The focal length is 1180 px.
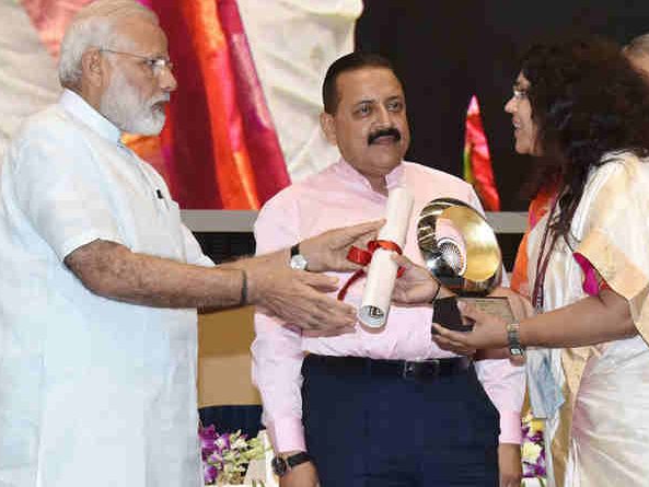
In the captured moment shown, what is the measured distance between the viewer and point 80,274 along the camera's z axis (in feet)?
7.81

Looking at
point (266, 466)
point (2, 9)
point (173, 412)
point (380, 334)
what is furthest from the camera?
point (2, 9)

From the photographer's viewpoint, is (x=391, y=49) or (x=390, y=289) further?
(x=391, y=49)

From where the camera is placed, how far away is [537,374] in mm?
2840

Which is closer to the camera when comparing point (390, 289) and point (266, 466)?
point (390, 289)

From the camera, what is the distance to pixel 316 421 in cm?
306

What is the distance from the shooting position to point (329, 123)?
11.5ft

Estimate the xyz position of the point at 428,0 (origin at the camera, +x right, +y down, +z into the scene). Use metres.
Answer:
(0.45, -1.06, 5.11)

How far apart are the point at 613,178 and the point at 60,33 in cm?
279

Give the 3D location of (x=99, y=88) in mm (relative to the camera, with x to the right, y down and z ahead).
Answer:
(-521, -359, 2739)

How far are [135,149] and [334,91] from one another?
1.46 metres

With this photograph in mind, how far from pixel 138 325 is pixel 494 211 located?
2851 mm

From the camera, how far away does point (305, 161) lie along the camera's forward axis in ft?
16.2

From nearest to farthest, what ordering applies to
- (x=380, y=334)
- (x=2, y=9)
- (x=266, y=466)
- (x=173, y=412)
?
(x=173, y=412), (x=380, y=334), (x=266, y=466), (x=2, y=9)

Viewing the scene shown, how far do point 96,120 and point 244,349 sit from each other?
2372 millimetres

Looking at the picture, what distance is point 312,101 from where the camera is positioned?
4.94m

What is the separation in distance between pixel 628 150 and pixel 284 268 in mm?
818

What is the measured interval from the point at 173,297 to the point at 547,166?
958 mm

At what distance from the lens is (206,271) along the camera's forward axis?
7.96 ft

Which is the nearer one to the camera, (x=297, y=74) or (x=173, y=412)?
(x=173, y=412)

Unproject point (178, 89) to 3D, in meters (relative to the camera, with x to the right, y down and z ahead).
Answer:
(-0.59, -0.63, 4.81)

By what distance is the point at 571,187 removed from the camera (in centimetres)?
265

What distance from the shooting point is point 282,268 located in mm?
2526
